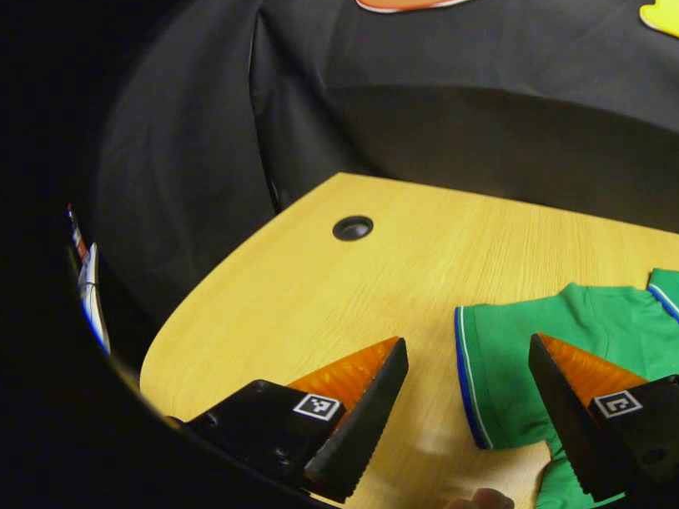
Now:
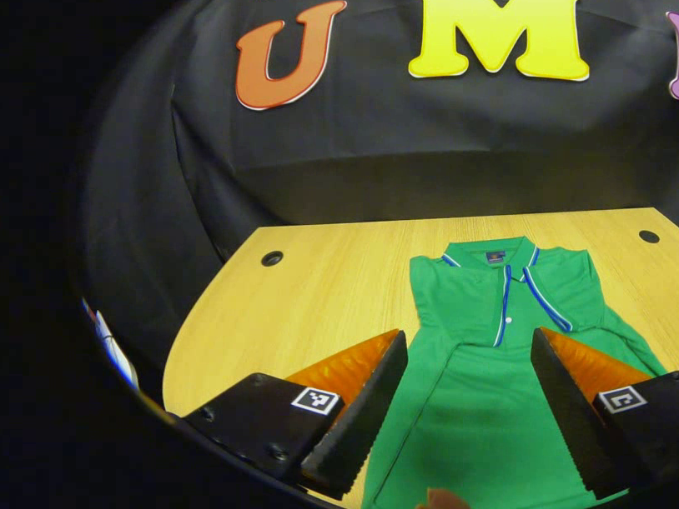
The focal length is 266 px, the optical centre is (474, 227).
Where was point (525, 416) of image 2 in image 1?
out of view
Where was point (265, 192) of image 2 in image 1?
[363, 127]
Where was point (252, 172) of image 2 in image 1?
[349, 94]
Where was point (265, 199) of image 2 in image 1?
[361, 136]
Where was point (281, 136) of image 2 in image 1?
[417, 46]
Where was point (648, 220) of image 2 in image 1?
out of view
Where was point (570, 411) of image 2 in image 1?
on the gripper
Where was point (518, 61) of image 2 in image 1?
out of view
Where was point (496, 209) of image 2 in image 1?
out of view
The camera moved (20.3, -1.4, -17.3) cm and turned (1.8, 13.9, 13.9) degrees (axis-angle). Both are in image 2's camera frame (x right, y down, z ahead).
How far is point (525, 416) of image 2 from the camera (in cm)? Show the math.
Same point in image 1: out of view, so can't triangulate
Estimated depth ~ 19.8 cm
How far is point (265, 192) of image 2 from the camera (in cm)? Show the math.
Same point in image 1: (363, 127)
Lens distortion: too large to triangulate
Estimated depth ~ 48.6 cm
